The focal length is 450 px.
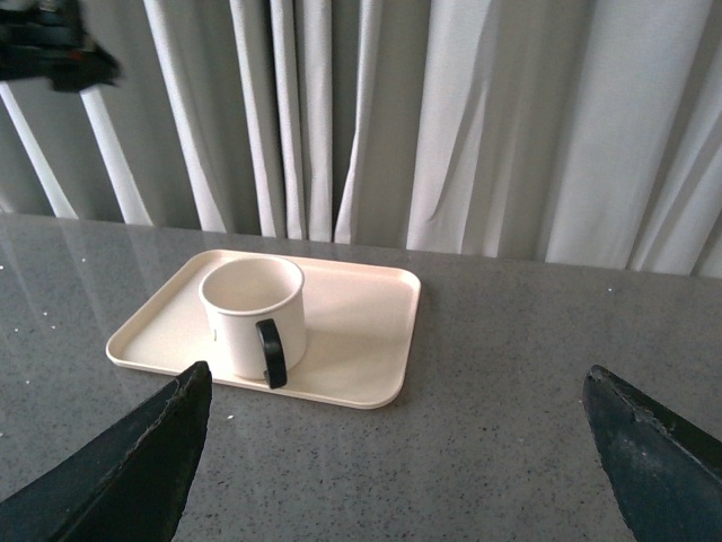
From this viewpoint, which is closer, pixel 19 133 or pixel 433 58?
pixel 433 58

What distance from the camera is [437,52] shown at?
18.81 inches

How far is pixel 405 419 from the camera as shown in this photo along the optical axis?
0.388 metres

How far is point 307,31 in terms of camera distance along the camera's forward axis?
0.500 meters

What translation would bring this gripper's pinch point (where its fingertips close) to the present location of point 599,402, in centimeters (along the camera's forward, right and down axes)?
(-0.6, 4.2, 0.4)

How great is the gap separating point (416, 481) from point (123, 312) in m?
0.387

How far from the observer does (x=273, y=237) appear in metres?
0.677

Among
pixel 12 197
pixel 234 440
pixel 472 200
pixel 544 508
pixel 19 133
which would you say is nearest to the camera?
pixel 544 508

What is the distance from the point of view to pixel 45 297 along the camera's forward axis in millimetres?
549

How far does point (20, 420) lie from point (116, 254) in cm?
29.7

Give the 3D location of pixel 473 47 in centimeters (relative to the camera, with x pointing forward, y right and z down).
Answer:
(45.2, 11.4, -23.2)

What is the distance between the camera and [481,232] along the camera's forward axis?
1.987ft

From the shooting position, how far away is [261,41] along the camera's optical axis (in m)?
0.525

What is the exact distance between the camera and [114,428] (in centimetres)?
7.5

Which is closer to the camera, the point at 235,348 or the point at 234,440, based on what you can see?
the point at 234,440

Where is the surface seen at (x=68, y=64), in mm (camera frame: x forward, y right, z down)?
(309, -203, -147)

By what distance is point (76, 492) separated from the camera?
2.43 inches

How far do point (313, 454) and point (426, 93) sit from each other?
399 millimetres

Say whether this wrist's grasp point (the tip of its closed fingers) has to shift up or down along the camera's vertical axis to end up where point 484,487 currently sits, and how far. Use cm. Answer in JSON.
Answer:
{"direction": "down", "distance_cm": 13.6}

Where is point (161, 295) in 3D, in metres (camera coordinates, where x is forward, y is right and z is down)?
(0.537, -0.239, 0.023)

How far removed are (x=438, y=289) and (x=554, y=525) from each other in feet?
0.969

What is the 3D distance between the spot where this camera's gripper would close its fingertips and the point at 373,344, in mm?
373

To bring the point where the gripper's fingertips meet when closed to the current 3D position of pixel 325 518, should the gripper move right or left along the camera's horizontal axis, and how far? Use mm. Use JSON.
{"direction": "left", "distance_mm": 33}

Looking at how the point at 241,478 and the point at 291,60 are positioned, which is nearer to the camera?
the point at 241,478

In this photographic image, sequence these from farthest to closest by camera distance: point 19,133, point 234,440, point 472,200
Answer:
point 19,133 → point 472,200 → point 234,440

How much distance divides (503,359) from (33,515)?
1.434 ft

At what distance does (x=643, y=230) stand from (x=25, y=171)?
36.43 inches
